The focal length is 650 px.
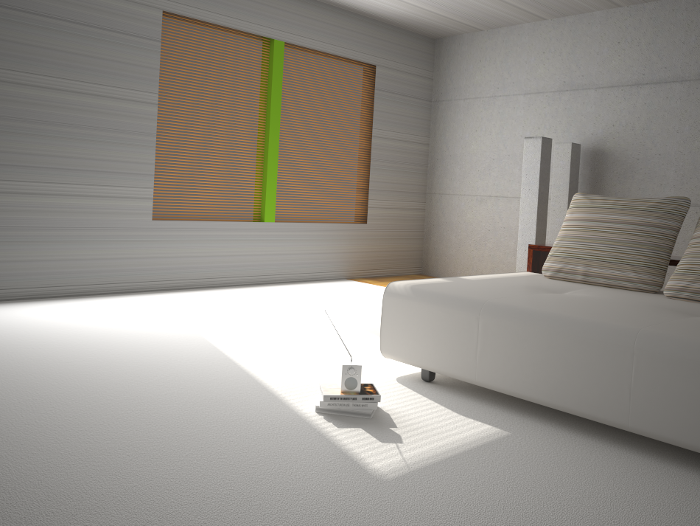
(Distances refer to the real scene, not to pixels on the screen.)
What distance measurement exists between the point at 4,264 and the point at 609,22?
626 cm

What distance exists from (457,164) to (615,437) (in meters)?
5.69

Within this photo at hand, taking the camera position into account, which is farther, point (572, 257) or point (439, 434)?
point (572, 257)

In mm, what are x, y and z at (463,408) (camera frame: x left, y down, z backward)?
(-552, 704, -3232)

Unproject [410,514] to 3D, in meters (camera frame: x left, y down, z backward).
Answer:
(-0.19, 0.80, -2.14)

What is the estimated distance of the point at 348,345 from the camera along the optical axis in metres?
4.41

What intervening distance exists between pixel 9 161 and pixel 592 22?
19.3ft

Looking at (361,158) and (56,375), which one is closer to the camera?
(56,375)

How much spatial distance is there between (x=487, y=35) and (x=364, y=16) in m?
1.57

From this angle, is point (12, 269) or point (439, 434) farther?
point (12, 269)

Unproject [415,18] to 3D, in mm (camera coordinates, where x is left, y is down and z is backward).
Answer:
(-785, -2899, -7541)

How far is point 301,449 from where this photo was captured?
2618mm

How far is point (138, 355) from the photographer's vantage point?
12.7ft

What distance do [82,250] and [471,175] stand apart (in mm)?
4654

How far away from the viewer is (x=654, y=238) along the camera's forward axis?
4.00m

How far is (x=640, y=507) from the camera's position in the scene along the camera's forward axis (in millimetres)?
2280

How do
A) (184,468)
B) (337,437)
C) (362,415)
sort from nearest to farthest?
(184,468), (337,437), (362,415)

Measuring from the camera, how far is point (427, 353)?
352 cm

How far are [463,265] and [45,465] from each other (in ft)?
21.1

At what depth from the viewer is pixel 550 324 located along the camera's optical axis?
2992 millimetres

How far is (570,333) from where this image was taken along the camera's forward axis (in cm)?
291

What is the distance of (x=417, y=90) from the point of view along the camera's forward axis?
8.31 metres

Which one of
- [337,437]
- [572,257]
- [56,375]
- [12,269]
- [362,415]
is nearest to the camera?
[337,437]
